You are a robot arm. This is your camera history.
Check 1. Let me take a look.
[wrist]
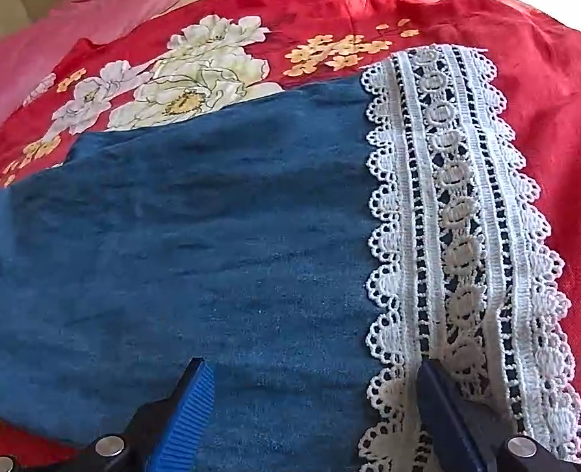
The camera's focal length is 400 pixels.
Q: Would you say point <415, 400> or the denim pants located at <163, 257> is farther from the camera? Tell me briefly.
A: Probably the denim pants located at <163, 257>.
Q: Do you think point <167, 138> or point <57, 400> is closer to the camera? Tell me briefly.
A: Looks like point <57, 400>.
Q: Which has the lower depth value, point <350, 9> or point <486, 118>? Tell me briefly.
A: The nearer one is point <486, 118>.
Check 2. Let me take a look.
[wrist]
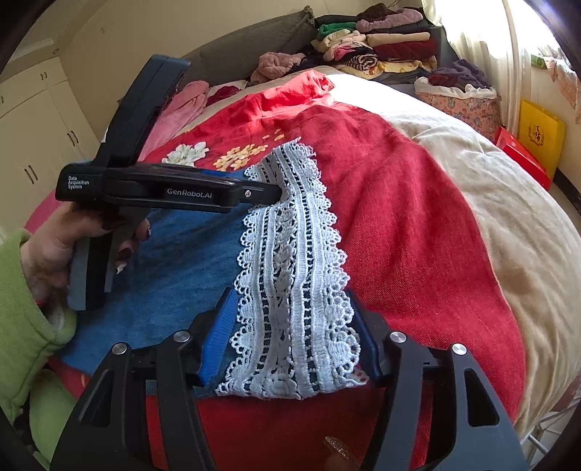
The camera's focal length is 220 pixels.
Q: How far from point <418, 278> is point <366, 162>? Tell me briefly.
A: 12.0 centimeters
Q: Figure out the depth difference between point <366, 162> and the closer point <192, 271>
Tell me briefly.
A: The gap is 2.6 centimeters.
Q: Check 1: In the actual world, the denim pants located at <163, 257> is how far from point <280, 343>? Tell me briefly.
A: Around 8.0 centimeters.
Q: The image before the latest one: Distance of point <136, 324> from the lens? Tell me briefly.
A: It's about 16.1 centimeters away.
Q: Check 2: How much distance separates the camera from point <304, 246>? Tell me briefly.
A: It's roughly 12.4 centimeters from the lens.
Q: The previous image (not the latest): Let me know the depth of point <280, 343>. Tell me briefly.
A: Estimated at 13.5 centimeters.
